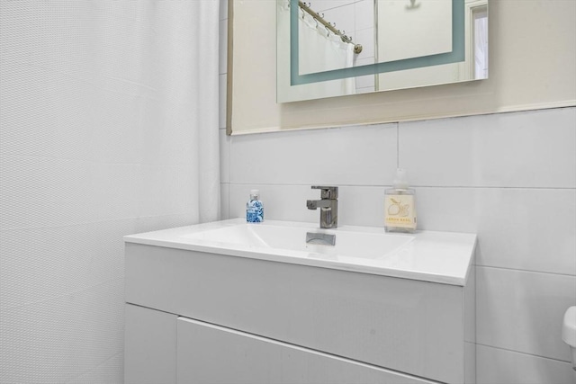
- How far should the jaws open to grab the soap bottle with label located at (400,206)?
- 3.2 in
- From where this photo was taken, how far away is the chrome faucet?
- 46.6 in
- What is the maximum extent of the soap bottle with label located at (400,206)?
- 6.6 in
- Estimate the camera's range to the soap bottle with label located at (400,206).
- 43.4 in
